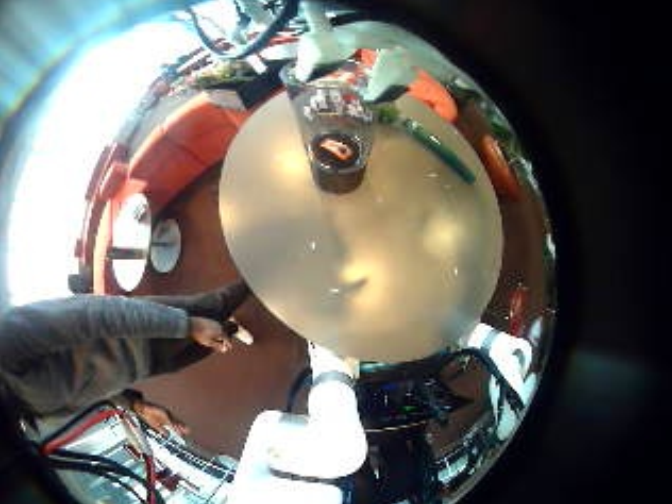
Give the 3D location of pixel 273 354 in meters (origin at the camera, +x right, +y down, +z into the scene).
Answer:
(-0.440, 0.800, 1.011)

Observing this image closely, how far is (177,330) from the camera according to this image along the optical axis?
22.3cm

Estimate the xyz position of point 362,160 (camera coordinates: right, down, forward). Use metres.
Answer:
(0.054, -0.155, 0.269)

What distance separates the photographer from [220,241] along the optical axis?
108.6cm

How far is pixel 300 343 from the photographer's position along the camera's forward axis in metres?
1.047

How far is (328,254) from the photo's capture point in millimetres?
353

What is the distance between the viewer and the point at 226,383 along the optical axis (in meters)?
0.910

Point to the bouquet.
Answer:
(434, 143)

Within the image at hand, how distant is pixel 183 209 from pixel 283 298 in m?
1.647

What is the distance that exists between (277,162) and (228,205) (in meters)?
0.171

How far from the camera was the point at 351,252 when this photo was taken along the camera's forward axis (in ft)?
1.171

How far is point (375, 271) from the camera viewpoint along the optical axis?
35.6 centimetres

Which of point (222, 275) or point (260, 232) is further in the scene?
point (222, 275)

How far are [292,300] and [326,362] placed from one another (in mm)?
167

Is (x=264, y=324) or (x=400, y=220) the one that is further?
(x=264, y=324)

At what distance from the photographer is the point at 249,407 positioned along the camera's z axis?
0.899 metres

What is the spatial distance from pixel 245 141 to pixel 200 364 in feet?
6.045

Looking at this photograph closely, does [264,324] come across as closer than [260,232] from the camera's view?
No
